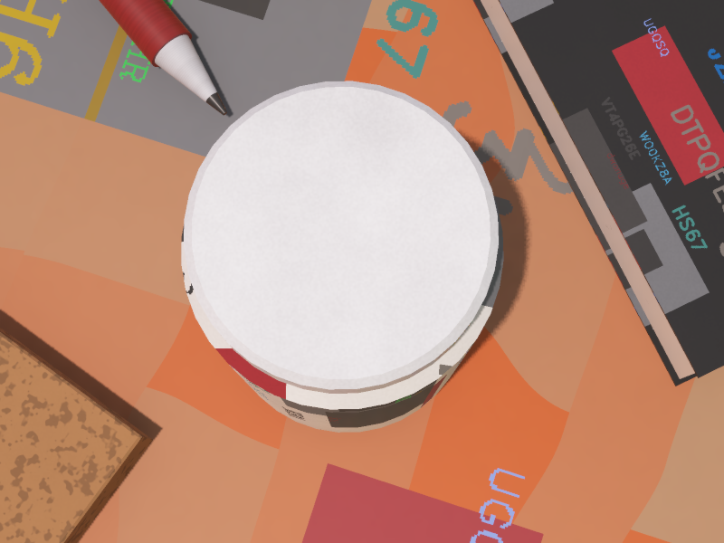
(1) Say whether pixel column 615, row 25 is located less than 20 centimeters from the camera that shot this.
Solution: no
(2) Which object, the jar @ column 342, row 252 or pixel column 594, row 193, has more distance to the camera?
Solution: pixel column 594, row 193
(3) What distance separates pixel column 594, row 193 from the jar @ column 342, row 252? Give it in centimeters.
Solution: roughly 14 centimeters
(4) Depth estimate for pixel column 277, row 157, please. Give it in centimeters.
Solution: roughly 29 centimeters
(5) Which of pixel column 113, row 452 or pixel column 196, row 223 is the shorter distance from the camera?
Solution: pixel column 196, row 223
